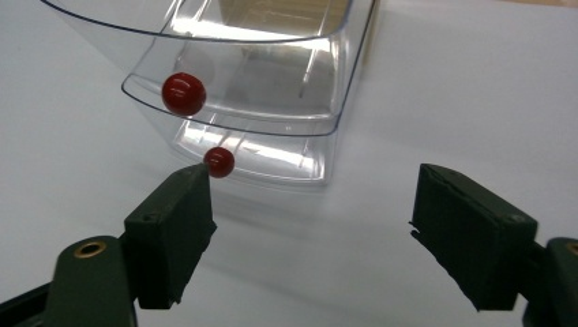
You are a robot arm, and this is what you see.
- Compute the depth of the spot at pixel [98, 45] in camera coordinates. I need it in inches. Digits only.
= 12
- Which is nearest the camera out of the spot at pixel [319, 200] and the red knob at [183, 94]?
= red knob at [183, 94]
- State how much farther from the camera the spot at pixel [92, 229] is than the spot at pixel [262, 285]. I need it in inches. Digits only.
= 1
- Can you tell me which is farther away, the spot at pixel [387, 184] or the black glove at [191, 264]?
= Not in view.
